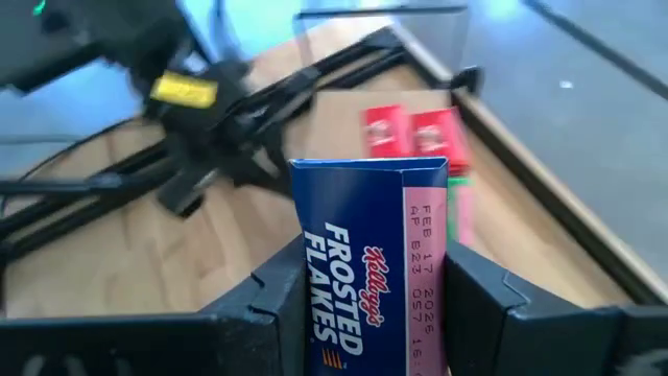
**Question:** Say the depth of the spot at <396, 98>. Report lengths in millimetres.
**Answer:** Approx. 504 mm

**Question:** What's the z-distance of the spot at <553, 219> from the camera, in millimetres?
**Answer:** Approx. 437 mm

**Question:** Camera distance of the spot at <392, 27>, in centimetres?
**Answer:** Approx. 61.3 cm

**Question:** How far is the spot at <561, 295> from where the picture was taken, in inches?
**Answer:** Approx. 15.6 in

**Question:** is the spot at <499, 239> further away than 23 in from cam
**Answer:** No

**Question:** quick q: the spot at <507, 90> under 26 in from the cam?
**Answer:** No

